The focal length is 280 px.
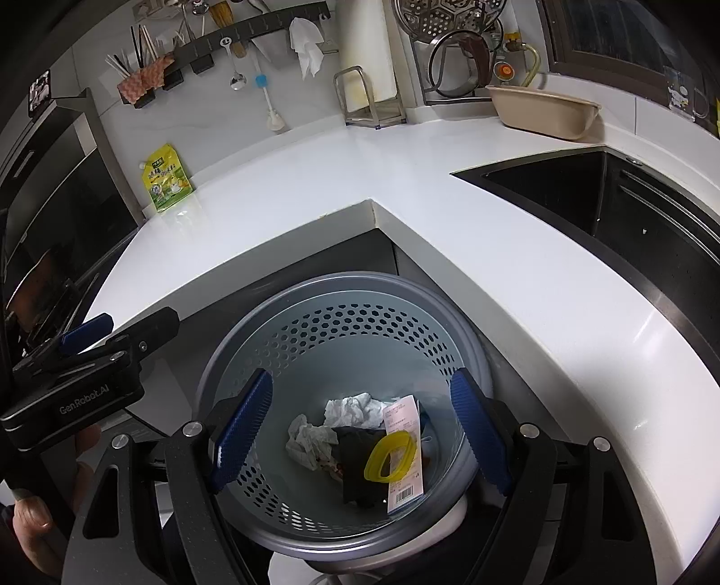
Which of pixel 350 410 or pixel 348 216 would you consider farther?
pixel 350 410

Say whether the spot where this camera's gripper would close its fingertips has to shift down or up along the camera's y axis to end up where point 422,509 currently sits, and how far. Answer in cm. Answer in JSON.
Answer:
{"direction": "down", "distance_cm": 8.7}

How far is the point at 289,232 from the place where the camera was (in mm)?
256

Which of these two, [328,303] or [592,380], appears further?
[328,303]

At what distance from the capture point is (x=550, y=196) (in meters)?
0.31

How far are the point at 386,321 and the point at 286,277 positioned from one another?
122mm

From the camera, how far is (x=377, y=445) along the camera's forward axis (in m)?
0.34

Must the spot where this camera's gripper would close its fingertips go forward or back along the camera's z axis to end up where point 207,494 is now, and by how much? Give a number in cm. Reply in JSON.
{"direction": "back", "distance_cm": 8.1}

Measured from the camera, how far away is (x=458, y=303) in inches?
7.44

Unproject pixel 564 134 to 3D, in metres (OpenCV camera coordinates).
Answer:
(0.362, -0.309, 0.321)

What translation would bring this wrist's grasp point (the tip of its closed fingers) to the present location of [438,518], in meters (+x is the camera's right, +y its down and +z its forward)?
(0.046, 0.094, 0.000)

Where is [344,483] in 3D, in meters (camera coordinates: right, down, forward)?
(-0.024, 0.240, 0.322)

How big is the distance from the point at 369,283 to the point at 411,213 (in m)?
0.09

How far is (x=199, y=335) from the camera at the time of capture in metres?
0.29

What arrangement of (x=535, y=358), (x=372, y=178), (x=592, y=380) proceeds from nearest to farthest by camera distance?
1. (x=592, y=380)
2. (x=535, y=358)
3. (x=372, y=178)

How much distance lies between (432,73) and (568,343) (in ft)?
1.93

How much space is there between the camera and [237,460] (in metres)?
0.07

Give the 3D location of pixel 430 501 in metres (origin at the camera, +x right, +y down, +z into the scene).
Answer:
(0.042, 0.119, 0.136)

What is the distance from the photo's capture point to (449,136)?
394 mm

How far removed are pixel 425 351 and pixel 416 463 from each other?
0.436 ft

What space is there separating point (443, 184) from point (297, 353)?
262mm

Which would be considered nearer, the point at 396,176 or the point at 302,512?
the point at 302,512

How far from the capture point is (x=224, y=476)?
0.208 feet

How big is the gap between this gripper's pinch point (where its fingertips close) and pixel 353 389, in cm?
30.9

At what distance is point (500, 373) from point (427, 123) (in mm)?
556

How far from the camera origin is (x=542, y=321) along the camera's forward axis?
12.3 centimetres

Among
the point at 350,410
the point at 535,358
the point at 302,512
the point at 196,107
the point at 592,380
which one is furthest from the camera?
the point at 196,107
